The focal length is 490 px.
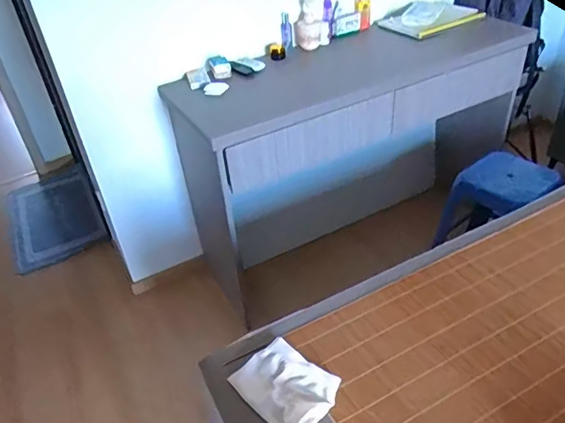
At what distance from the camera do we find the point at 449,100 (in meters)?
1.86

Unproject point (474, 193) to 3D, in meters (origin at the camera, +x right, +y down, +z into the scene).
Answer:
(0.679, -0.062, 1.769)

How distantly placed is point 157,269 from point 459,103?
55.93 inches

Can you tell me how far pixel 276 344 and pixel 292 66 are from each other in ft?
3.51

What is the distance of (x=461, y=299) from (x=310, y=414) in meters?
0.46

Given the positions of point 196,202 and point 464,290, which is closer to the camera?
point 464,290

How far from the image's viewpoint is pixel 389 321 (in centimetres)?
106.7

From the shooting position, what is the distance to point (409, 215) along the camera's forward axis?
2.25m

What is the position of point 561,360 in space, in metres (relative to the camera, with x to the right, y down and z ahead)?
(0.540, 0.289, 0.961)

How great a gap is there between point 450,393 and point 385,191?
4.551 ft

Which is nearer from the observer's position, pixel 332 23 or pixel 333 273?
pixel 332 23

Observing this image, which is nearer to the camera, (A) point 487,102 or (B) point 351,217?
(A) point 487,102

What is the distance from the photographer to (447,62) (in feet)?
5.70

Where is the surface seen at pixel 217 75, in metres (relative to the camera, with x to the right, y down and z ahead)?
(-0.214, -0.445, 1.598)

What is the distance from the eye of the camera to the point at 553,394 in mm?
892

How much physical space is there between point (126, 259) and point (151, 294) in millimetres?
191

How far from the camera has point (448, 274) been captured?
1.17m

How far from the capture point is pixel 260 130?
137.0cm

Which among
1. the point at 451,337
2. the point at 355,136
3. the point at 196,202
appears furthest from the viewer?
the point at 196,202

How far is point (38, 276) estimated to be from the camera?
2.41 m

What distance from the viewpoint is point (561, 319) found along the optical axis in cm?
104.2

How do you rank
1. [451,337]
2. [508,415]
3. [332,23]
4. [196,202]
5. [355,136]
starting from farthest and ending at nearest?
[196,202]
[332,23]
[355,136]
[451,337]
[508,415]

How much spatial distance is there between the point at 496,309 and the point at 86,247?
195.3 cm
